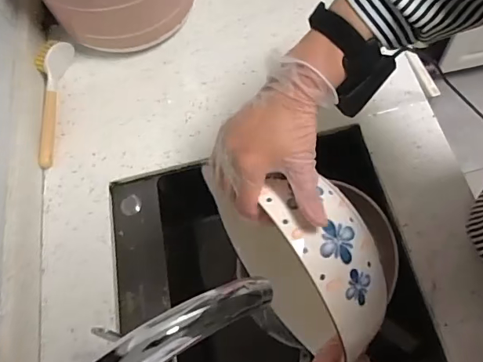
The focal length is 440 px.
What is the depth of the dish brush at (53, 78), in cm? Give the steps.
Opposite edges: (66, 41), (40, 169)
Real span parallel to the image plane ≈ 19.3 cm
Span in pixels = √((66 − 40)² + (169 − 41)²) = 131 px
Distance from the camera = focal length × real span / span in pixels = 440 × 19.3 / 131 = 64.8 cm
